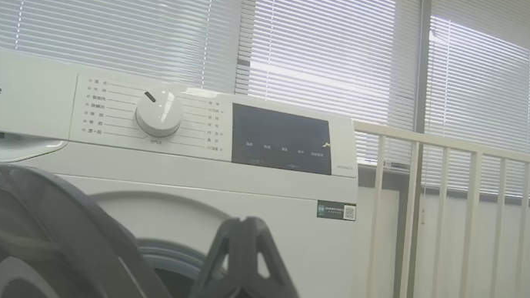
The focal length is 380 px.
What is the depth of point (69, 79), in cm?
41.7
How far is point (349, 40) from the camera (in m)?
1.389
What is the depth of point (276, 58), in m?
1.299
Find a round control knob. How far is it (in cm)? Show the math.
Location: (159, 109)
Edge pixels: (158, 89), (158, 136)
Apparent span = 136 - 89 = 47 px
Actual span ≈ 5.4 cm
Depth = focal length × actual span / apparent span = 380 × 5.4 / 47 = 43.7 cm
